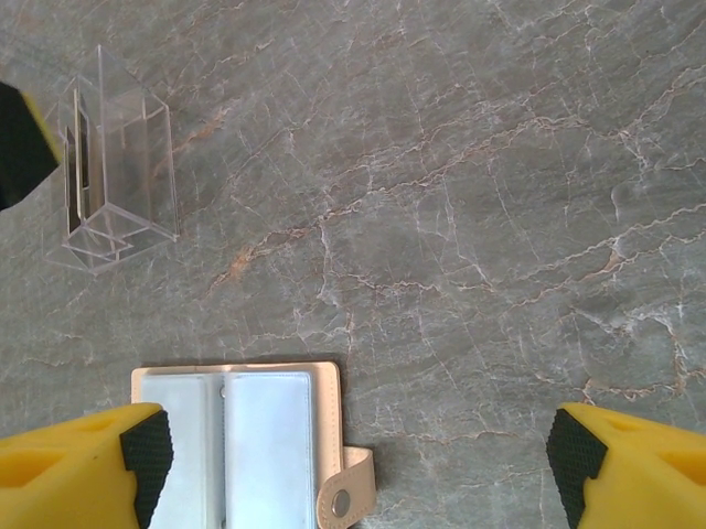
- Along the approach axis only, how far from the fingertips to the card holder at (x=346, y=493)? I need it in mm.
- approx. 51 mm
- The card holder at (x=346, y=493) sideways from the fingers: how far? I need it in mm.
- left by 5 mm
- To aim straight at the card holder at (x=346, y=493), how far up or down in the gripper's own frame should the gripper travel? I need it in mm.
- down by 95 mm
